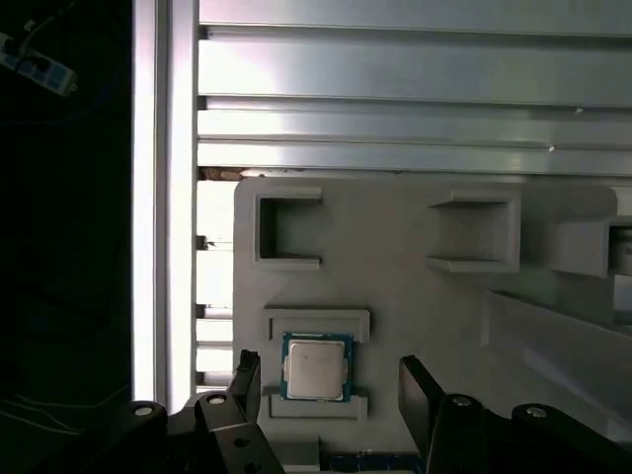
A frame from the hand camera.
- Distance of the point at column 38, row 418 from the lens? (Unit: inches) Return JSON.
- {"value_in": 42.5}
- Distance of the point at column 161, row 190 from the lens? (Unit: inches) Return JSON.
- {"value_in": 8.9}
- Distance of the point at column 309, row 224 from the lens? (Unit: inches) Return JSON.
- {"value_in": 8.6}
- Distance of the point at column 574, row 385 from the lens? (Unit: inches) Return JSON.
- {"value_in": 5.8}
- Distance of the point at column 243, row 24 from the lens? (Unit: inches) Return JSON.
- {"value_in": 8.7}
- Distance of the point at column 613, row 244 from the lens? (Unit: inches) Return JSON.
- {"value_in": 8.0}
